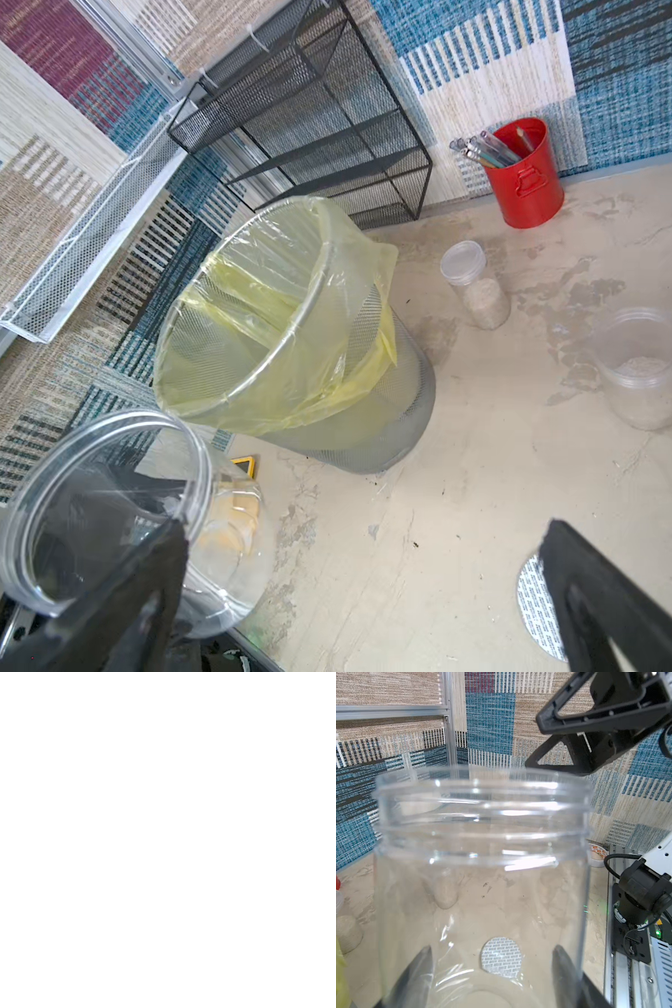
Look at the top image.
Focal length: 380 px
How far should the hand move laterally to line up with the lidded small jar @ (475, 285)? Right 13.6 centimeters
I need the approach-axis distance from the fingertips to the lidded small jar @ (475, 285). 39.0 centimeters
